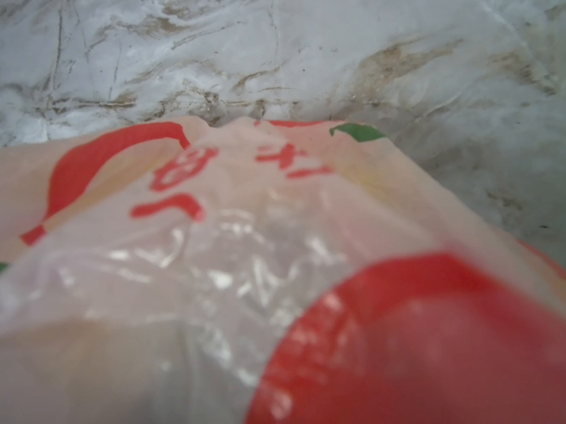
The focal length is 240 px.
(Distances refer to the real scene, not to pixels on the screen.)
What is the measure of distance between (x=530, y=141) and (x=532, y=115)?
13 millimetres

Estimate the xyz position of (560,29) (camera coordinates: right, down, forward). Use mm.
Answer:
(146, -89, 120)

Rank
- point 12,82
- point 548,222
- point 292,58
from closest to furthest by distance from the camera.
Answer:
point 548,222 < point 292,58 < point 12,82

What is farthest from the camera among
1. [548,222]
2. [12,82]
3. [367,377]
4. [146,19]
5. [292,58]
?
[12,82]

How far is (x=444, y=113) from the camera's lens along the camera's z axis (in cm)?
12.7

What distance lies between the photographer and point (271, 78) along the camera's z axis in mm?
152

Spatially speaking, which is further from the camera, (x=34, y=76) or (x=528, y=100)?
(x=34, y=76)

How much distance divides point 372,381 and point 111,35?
26.2 centimetres

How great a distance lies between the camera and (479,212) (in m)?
0.116

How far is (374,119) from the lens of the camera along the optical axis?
0.441 ft

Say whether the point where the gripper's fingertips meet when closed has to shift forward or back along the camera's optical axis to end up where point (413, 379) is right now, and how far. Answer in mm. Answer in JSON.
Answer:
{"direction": "back", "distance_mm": 36}

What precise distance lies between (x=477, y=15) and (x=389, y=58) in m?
0.051

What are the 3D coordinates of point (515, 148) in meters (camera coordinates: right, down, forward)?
(0.118, -0.030, 0.117)

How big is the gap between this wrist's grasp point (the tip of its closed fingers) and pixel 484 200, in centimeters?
11.5

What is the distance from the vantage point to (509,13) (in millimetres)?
127

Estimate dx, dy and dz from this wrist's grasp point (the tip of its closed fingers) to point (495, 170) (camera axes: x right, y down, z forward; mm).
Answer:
(105, -70, 22)

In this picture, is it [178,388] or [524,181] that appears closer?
[178,388]

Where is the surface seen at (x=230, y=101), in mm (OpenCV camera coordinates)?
(-34, -67, 156)

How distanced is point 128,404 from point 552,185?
0.611ft

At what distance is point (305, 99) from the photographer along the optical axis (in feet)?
0.476

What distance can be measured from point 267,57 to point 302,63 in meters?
0.024

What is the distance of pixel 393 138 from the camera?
0.130 m

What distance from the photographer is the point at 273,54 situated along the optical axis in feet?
0.505

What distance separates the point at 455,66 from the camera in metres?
0.129

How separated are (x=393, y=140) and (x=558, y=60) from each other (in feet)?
0.293

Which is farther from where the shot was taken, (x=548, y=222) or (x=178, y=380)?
(x=548, y=222)

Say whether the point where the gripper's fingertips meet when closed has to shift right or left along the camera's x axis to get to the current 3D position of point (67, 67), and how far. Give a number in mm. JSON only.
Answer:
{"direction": "left", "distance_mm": 174}
